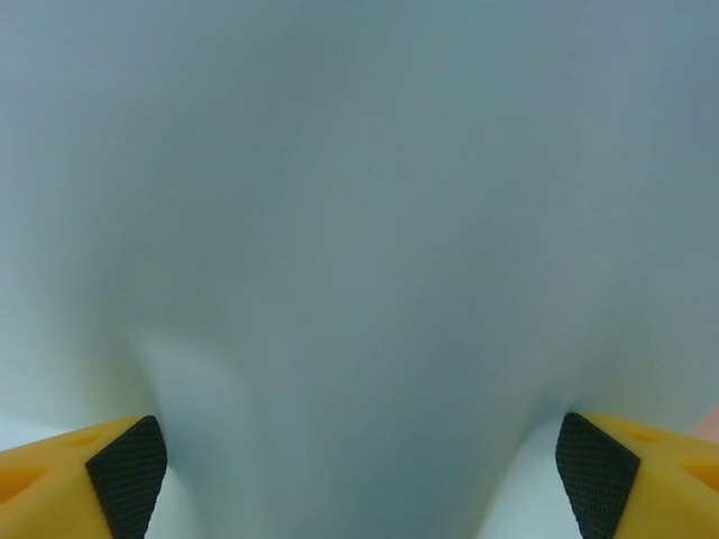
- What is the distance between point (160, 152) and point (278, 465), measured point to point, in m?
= 0.072
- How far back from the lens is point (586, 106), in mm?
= 68
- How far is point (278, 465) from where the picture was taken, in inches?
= 4.0
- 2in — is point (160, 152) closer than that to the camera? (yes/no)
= No
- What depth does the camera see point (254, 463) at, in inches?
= 4.0
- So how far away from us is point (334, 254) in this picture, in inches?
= 3.1
